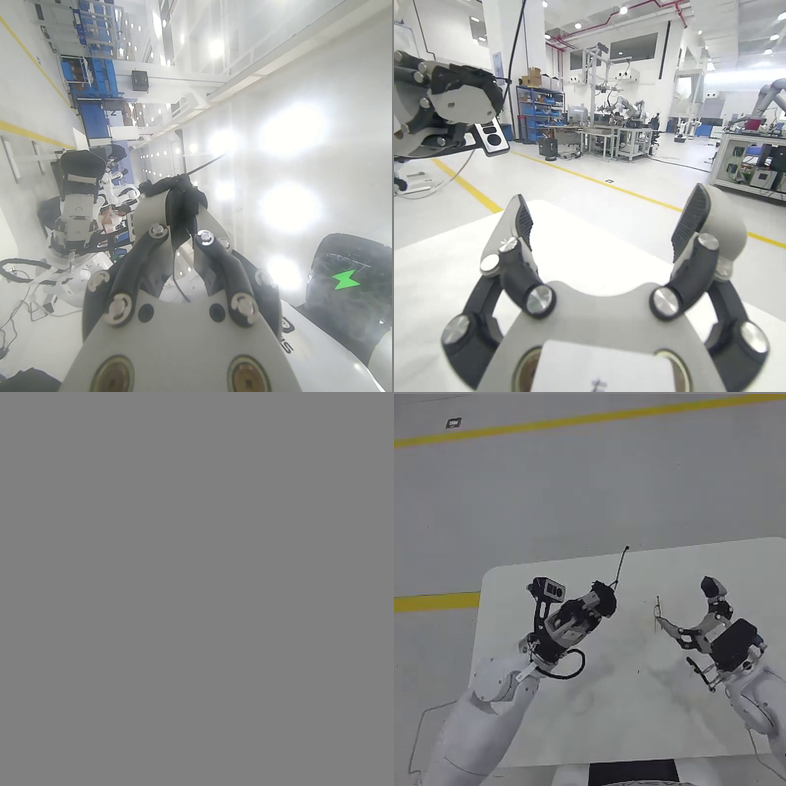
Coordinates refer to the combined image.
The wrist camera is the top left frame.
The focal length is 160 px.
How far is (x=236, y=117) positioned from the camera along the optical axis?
5.855 metres

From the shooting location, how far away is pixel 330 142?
11.999 feet

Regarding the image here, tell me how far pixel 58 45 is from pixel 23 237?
5.076 meters

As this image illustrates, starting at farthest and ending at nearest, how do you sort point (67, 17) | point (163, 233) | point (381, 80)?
point (67, 17)
point (381, 80)
point (163, 233)

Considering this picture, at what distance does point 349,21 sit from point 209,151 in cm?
433.3

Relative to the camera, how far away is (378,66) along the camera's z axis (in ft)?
9.518

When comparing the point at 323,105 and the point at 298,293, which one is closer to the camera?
the point at 323,105

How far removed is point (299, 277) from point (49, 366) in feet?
18.379

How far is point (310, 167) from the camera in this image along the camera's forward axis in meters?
4.111

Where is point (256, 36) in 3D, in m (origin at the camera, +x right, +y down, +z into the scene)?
(1.603, -4.280, 4.506)

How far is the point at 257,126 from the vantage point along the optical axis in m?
5.276

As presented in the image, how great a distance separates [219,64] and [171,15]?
83.64 inches

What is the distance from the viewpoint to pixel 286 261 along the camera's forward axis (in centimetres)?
525.5

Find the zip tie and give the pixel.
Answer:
(205, 165)

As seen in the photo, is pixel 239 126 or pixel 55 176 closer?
pixel 55 176

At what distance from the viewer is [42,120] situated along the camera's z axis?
2608 mm

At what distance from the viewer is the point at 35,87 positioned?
8.477ft

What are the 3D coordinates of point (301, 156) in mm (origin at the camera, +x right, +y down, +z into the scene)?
(2581, -971, 4260)
